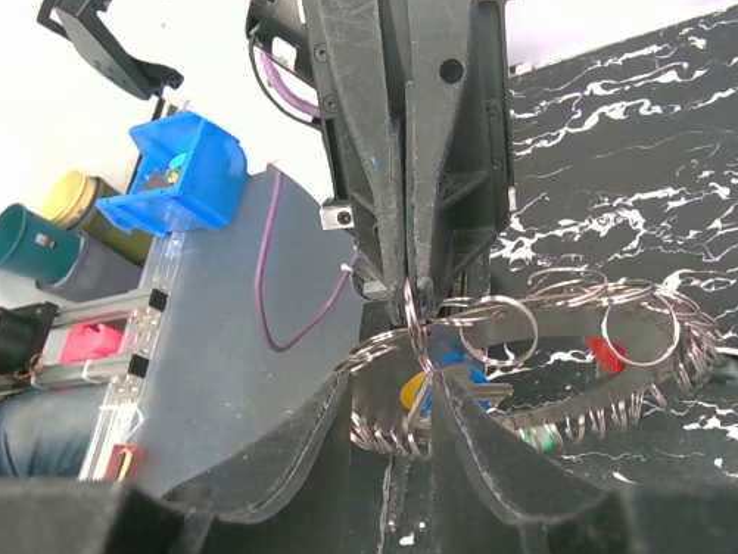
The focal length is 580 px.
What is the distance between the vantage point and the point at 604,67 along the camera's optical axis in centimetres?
65.7

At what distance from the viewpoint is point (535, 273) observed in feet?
1.921

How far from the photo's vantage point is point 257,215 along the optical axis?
889 millimetres

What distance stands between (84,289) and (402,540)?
2.017 metres

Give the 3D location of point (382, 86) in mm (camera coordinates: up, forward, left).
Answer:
(61, 189, -4)

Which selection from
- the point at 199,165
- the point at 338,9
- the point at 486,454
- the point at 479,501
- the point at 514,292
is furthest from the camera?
the point at 199,165

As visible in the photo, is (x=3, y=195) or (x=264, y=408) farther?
(x=3, y=195)

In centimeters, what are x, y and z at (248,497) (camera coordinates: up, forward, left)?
(-2.6, 6.8, 1.4)

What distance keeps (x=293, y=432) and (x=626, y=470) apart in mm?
444

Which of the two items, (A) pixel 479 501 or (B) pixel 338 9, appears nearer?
(A) pixel 479 501

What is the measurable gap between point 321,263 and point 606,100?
0.391 meters

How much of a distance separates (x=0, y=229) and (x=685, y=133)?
227.6cm

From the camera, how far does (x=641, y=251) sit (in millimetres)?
535

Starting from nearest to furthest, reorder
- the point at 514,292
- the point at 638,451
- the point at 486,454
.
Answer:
the point at 486,454
the point at 638,451
the point at 514,292

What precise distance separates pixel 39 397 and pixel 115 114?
6.215 ft

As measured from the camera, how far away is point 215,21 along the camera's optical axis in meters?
0.389

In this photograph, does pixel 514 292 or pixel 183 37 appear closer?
pixel 183 37

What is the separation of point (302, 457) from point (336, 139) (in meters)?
0.168

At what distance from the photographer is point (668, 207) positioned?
54.1cm

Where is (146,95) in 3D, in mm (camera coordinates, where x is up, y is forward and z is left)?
(146, 479, 178)

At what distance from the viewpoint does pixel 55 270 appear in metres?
2.139

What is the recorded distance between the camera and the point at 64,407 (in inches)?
36.97

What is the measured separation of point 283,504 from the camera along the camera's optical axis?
6.5cm
